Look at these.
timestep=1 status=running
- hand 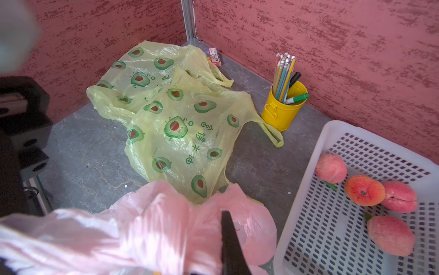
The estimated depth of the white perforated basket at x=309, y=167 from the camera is 31.6 cm.
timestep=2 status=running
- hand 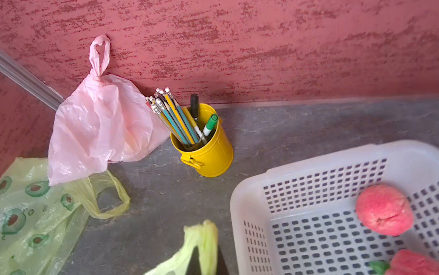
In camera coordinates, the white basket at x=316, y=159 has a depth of 31.7 cm.
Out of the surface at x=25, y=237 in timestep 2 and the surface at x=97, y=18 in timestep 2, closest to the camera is the surface at x=97, y=18 in timestep 2.
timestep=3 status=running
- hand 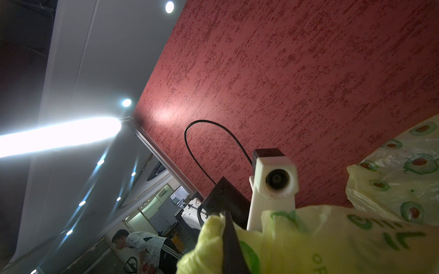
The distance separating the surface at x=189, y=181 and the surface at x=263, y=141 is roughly 42.3 cm.
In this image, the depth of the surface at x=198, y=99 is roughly 68.9 cm.
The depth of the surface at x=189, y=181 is 79.7 cm.
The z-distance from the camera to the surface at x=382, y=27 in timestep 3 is 44.1 cm.
